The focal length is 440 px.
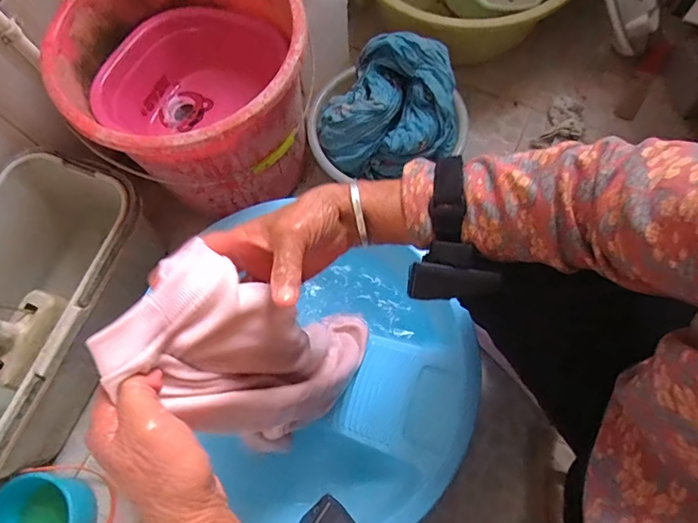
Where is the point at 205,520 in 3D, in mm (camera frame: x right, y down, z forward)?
(-84, 151, 253)

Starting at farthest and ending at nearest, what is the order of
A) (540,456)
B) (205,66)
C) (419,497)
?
(205,66)
(540,456)
(419,497)

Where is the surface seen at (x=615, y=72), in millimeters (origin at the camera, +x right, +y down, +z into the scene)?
(590, -418, 966)

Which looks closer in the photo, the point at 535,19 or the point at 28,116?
the point at 28,116

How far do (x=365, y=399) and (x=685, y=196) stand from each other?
49.4cm

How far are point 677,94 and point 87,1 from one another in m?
1.161

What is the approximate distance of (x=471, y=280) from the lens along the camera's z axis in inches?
13.40

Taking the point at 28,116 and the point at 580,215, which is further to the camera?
the point at 28,116

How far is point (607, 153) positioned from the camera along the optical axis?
0.989 ft

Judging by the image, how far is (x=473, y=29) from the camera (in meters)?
0.833

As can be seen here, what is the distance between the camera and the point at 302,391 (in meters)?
0.432

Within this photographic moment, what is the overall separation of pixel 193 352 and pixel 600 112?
97.6 centimetres

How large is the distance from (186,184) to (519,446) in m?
0.678

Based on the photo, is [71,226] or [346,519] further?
[71,226]

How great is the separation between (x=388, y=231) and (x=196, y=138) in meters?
0.310

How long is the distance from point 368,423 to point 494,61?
817mm

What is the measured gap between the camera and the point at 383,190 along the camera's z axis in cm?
35.6

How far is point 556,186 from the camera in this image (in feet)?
1.009

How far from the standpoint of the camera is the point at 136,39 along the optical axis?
70.2 centimetres

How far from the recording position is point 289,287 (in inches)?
12.46

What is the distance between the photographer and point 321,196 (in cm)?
35.1

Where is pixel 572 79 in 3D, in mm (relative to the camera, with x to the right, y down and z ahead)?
(489, -398, 953)

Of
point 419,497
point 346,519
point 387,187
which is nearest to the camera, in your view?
point 346,519
